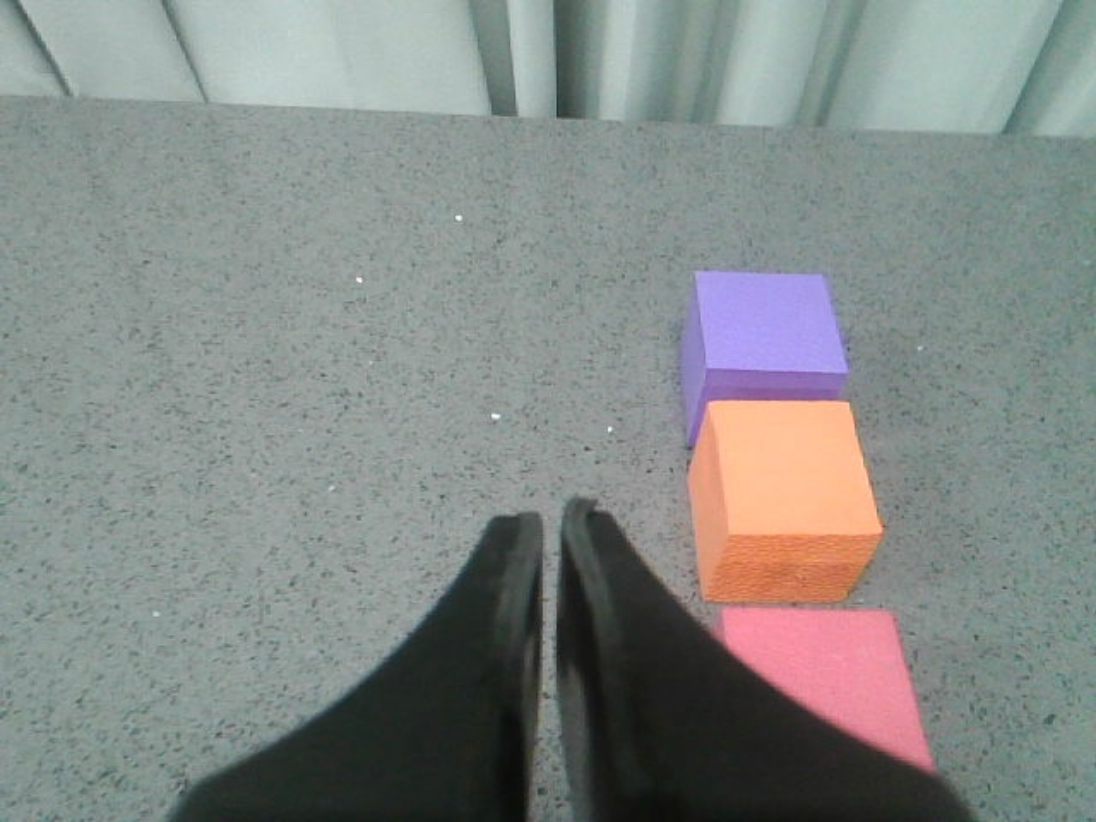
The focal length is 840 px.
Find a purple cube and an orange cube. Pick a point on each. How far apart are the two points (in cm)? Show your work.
Purple cube: at (762, 338), depth ≈ 37.5 cm
Orange cube: at (785, 518), depth ≈ 31.6 cm
Gap across the image ≈ 7.0 cm
Depth gap = 37.5 - 31.6 = 5.9 cm
Distance = √(gap across the image² + depth gap²) = √(7.0² + 5.9²) = 9.2 cm
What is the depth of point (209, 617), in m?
0.349
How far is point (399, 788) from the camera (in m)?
0.057
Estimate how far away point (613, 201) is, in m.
0.528
